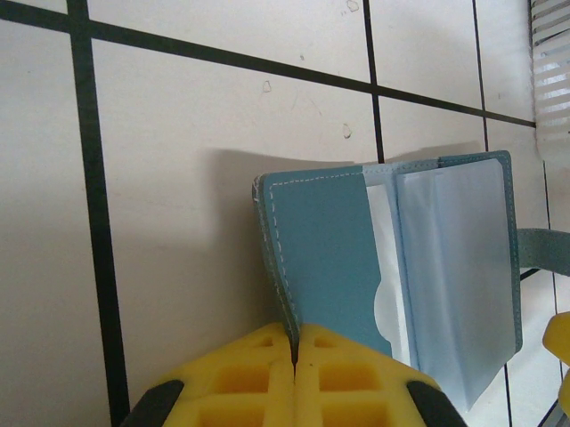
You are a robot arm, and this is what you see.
Which is further off, point (492, 331) or point (339, 82)?

point (492, 331)

Less than 0.03 m from the camera: is that where point (49, 318) is?

no

Camera distance of point (18, 142)? Give it in meters.

approximately 0.066 m

Depth reading at point (184, 392)? Give it in meters.

approximately 0.061 m

Between point (184, 392) and point (339, 82), what's the distance? Give it in meters.

approximately 0.106 m

How far into the scene is point (141, 67), counting from the camera? Give it in meters.

approximately 0.081 m

